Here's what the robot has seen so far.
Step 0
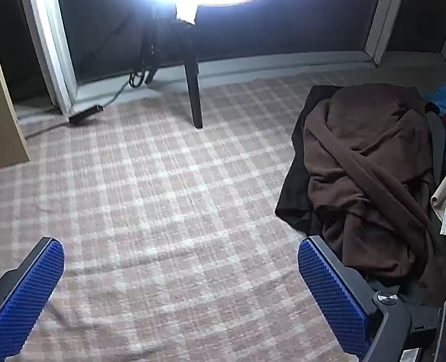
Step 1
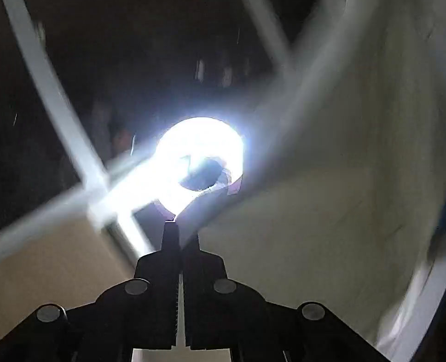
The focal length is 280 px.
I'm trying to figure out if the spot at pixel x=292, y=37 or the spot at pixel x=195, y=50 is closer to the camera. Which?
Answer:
That's the spot at pixel x=195, y=50.
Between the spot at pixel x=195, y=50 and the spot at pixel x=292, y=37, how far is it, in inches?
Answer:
It comes to 17.1 inches.
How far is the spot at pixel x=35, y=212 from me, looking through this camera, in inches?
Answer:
I'd estimate 27.5 inches.
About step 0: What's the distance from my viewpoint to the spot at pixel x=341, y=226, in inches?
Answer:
The camera is 14.4 inches from the spot at pixel x=341, y=226.
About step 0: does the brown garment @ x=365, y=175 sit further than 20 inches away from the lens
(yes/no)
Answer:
no
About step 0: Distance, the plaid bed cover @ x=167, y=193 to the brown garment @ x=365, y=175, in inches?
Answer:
Best guess: 11.1 inches.
